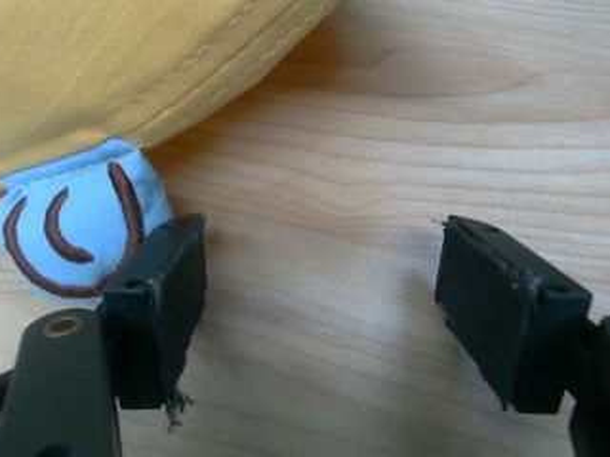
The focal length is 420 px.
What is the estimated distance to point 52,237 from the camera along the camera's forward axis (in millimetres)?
90

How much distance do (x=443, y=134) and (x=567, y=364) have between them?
8.9 centimetres

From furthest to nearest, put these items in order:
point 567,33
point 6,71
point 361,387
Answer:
point 567,33 > point 361,387 > point 6,71

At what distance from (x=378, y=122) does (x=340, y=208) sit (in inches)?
1.46

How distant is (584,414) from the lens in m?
0.063

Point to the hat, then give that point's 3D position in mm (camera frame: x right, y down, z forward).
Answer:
(71, 79), at (-43, -28, 74)

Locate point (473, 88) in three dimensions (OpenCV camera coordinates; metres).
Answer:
(0.060, -0.050, 0.150)

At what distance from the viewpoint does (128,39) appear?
7.1 centimetres

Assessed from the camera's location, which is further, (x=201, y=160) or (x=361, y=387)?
(x=201, y=160)

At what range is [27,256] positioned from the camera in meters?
0.092

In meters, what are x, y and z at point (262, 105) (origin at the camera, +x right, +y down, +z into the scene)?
(-0.015, -0.042, 0.142)

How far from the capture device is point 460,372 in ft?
0.333

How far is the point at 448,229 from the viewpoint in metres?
0.090

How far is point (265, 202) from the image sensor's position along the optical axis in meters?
0.122

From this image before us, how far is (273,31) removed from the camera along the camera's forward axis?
80 millimetres

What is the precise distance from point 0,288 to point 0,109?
0.051 metres

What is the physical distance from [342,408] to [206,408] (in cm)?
3.1

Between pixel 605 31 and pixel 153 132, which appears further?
pixel 605 31
